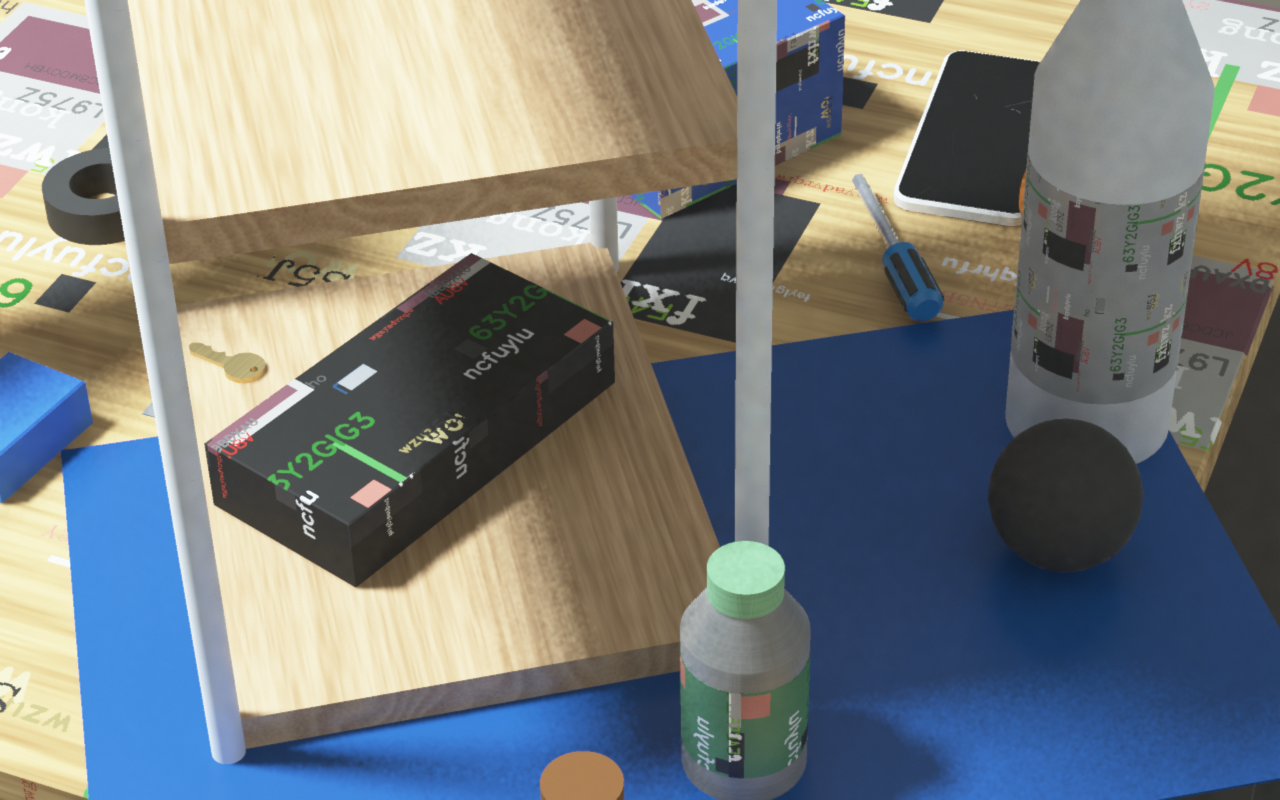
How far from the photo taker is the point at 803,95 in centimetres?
145.1

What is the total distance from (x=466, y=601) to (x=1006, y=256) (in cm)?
37.1

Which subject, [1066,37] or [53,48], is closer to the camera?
[1066,37]

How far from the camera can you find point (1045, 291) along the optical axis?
1224 mm

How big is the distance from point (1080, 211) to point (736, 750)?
278mm

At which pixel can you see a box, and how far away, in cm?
[410, 417], 122.6 cm

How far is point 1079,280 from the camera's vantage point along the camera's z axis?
3.963 ft

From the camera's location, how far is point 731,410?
4.303ft

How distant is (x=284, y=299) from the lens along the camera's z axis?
1355 mm

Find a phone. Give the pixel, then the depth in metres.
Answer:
[972, 141], 1.467 metres

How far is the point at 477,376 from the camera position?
1247 millimetres

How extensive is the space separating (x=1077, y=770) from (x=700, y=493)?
0.229 m

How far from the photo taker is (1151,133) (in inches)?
45.47

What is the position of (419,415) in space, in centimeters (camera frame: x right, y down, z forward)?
(-9.7, 0.7, 122.7)

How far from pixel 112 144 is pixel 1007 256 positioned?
0.582 m

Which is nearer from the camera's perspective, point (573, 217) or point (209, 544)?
point (209, 544)

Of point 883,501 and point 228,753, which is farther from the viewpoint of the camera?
point 883,501

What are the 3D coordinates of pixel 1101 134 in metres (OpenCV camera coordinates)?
(0.192, -0.110, 1.158)

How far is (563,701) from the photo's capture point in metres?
1.168
